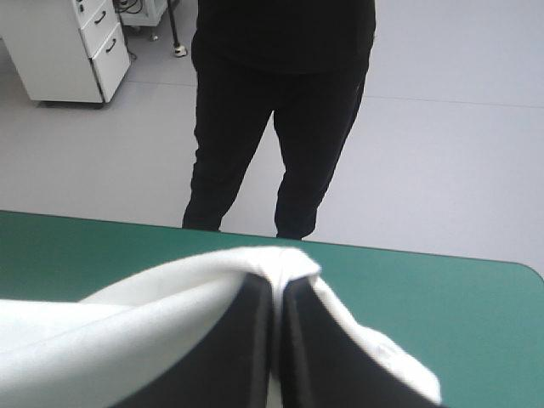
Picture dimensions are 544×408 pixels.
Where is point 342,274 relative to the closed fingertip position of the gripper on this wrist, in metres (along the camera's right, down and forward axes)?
(0.099, 0.095, 0.466)

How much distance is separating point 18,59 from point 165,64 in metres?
0.657

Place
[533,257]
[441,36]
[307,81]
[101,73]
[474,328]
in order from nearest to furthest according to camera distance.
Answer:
[474,328] → [307,81] → [533,257] → [101,73] → [441,36]

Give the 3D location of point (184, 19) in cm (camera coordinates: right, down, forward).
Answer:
(-50.3, -95.9, 246.8)

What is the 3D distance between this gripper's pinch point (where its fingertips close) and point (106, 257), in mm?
554

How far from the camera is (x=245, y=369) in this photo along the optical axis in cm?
7.0

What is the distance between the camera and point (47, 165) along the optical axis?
1.617 metres

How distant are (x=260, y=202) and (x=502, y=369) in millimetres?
1029

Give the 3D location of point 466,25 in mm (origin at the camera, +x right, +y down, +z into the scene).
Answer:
(1090, -890, 2369)

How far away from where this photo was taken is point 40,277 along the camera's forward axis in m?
0.592

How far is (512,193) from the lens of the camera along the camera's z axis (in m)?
1.470

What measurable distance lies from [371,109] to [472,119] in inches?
16.13

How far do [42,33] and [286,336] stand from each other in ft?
6.067

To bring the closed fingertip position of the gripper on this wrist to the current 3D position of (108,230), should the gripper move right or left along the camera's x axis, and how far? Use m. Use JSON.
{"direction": "left", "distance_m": 0.252}

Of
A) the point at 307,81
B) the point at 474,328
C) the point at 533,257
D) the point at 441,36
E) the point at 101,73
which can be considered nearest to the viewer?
the point at 474,328

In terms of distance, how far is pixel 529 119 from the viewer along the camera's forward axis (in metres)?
1.762

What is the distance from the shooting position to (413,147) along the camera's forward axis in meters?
1.645

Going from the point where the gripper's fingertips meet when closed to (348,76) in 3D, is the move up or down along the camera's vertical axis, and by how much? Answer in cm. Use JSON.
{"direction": "up", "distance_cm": 22.6}

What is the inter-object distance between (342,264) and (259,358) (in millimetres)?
543

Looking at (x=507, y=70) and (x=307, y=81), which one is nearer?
(x=307, y=81)

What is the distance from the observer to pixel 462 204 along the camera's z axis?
1435mm

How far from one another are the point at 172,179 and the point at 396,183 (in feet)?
2.681

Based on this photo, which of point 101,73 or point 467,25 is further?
point 467,25

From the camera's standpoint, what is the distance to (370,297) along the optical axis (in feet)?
1.851

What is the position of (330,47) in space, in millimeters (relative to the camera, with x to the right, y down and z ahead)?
(96, -223, 687)

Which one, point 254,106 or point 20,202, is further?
point 20,202

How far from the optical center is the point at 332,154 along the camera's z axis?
3.018 feet
